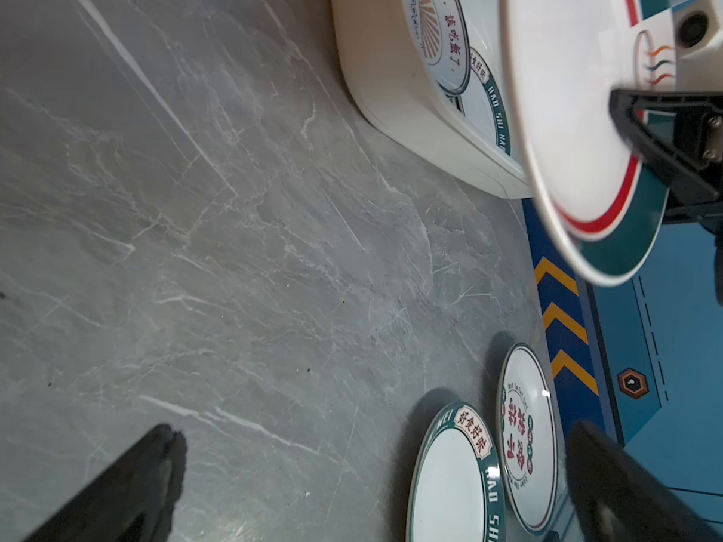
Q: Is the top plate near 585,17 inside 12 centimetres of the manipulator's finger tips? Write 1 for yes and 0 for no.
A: 0
